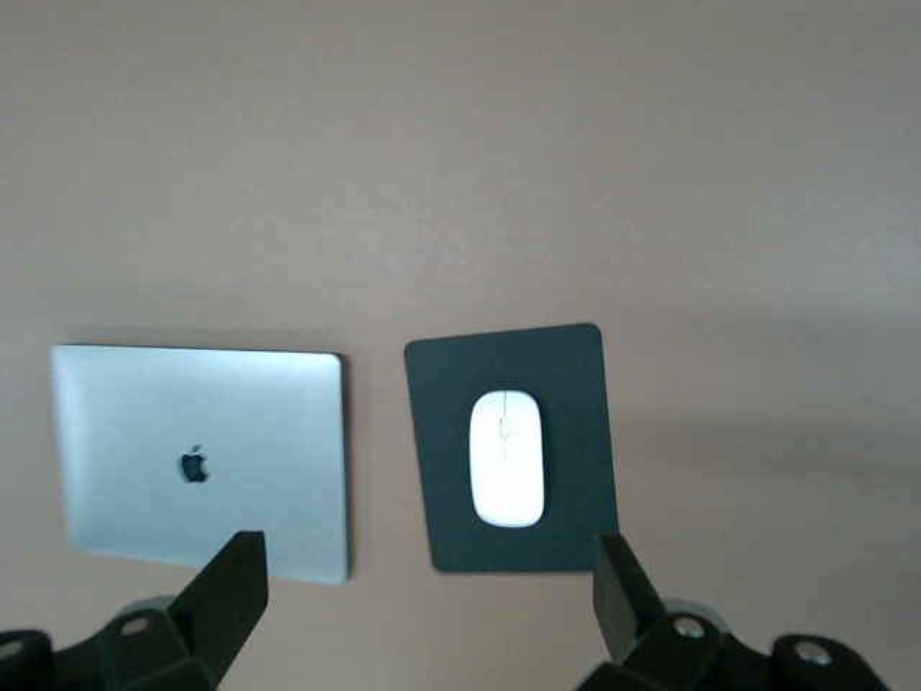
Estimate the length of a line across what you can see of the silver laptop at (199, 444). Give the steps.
True size ≈ 21.0 cm
Opposite edges: (195, 564), (203, 350)
Size in the image = √((203 − 195)² + (564 − 350)²) = 214 px
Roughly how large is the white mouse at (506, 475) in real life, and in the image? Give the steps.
True size ≈ 11.2 cm
Opposite edges: (506, 390), (506, 526)
Size in the image = 526 − 390 = 136 px
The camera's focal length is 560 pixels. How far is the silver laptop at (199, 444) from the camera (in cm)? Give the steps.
Distance from the camera = focal length × true size ÷ size in the image = 560 × 21.0 ÷ 214 = 55.0 cm
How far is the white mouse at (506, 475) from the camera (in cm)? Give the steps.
Distance from the camera = focal length × true size ÷ size in the image = 560 × 11.2 ÷ 136 = 46.1 cm
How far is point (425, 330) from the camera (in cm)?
46.9
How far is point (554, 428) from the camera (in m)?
0.455
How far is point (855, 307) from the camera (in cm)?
40.2
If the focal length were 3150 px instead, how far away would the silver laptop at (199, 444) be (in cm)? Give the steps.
Distance from the camera = focal length × true size ÷ size in the image = 3150 × 21.0 ÷ 214 = 309.1 cm
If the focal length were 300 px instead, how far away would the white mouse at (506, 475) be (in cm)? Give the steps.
Distance from the camera = focal length × true size ÷ size in the image = 300 × 11.2 ÷ 136 = 24.7 cm
